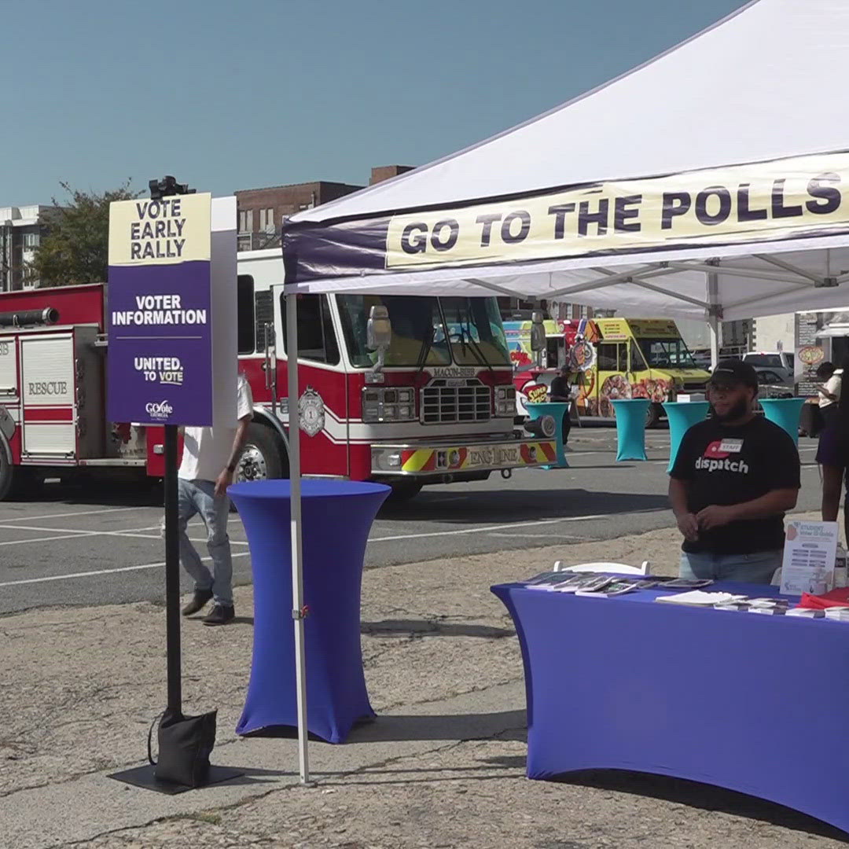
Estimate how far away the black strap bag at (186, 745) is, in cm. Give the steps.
Opposite edges: (181, 713), (181, 790)
Physical span ≈ 31.2 cm
Apparent span = 790 − 713 = 77 px
Focal length ≈ 1420 px
Distance from the camera = focal length × physical span / apparent span = 1420 × 31.2 / 77 = 575.4 cm
